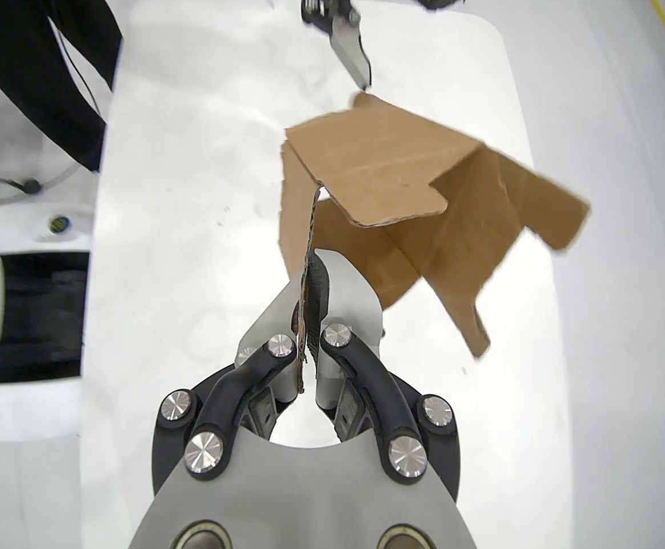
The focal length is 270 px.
(1) Okay, the spot at pixel x=365, y=420 versus the spot at pixel x=230, y=250: which one's closer to the camera?
Solution: spot at pixel x=365, y=420
(2) Could you check which is nearer to the camera, the spot at pixel x=181, y=50 or the spot at pixel x=357, y=334?
Solution: spot at pixel x=357, y=334
(3) Determine the distance from the spot at pixel x=357, y=334 to the spot at pixel x=181, y=50. [cm] A rough figure will do.
Solution: 48
(4) Which is at less depth: the spot at pixel x=92, y=150 or the spot at pixel x=517, y=293?
Solution: spot at pixel x=517, y=293
